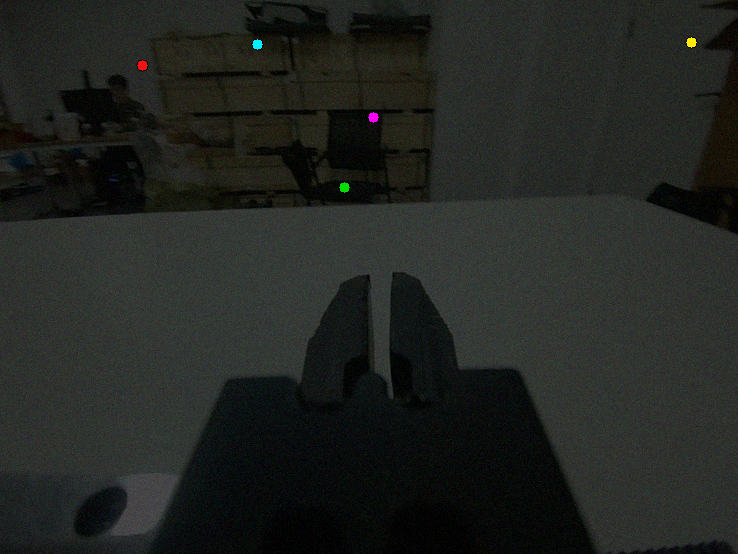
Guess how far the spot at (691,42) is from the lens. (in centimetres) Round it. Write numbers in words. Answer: One hundred fifty-nine centimetres.
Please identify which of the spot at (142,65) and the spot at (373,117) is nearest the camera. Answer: The spot at (373,117).
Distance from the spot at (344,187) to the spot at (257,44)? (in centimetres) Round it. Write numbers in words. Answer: One hundred nineteen centimetres.
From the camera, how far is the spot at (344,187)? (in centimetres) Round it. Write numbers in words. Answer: Two hundred twenty-eight centimetres.
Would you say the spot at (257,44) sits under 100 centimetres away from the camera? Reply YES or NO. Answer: NO.
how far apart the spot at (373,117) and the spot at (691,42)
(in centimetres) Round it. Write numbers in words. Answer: One hundred seventy-two centimetres.
